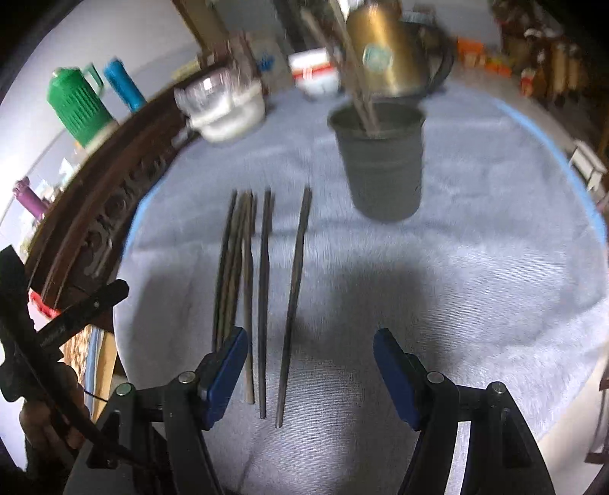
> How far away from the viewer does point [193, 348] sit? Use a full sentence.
The camera sees point [193, 348] at a depth of 21.4 cm.
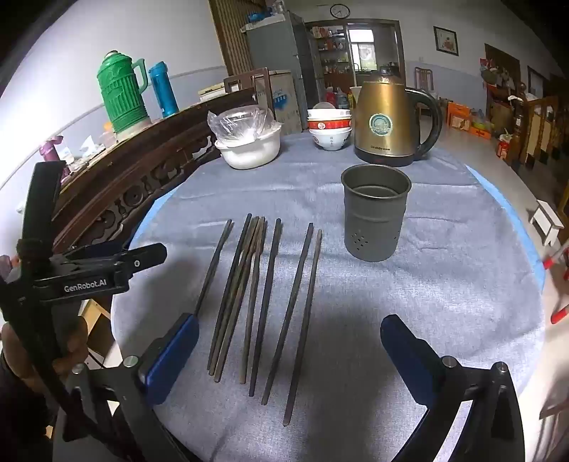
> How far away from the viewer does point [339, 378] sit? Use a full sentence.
The camera sees point [339, 378] at a depth of 17.8 cm.
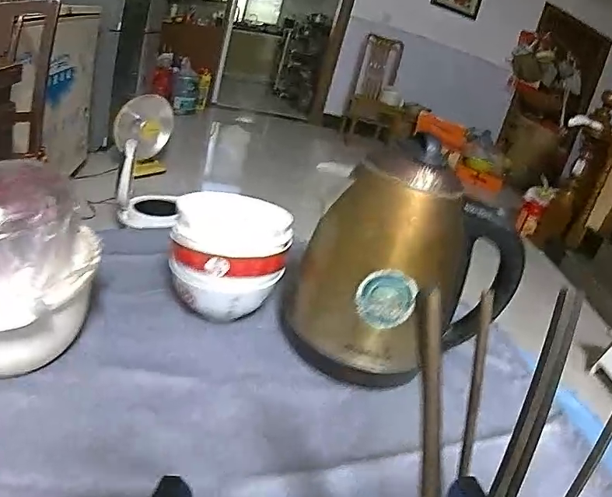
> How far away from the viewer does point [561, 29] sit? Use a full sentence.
The camera sees point [561, 29] at a depth of 411.3 cm.
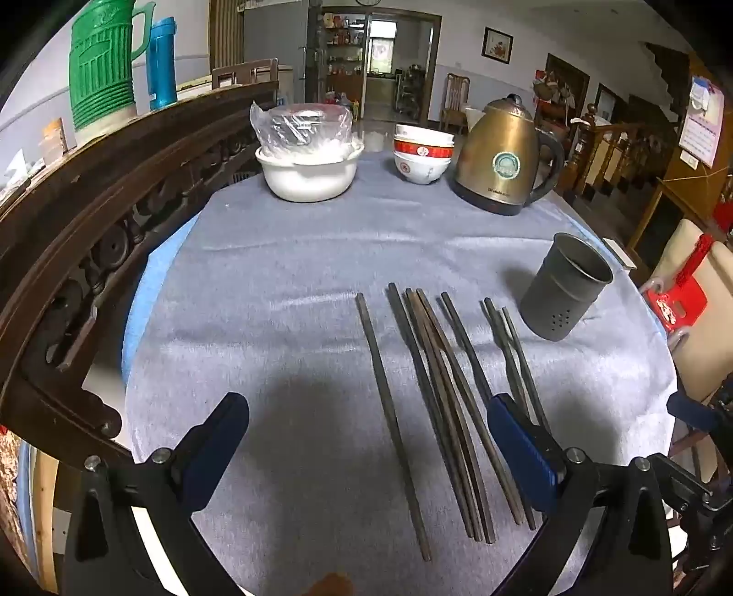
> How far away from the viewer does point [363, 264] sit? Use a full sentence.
The camera sees point [363, 264] at a depth of 32.9 cm.
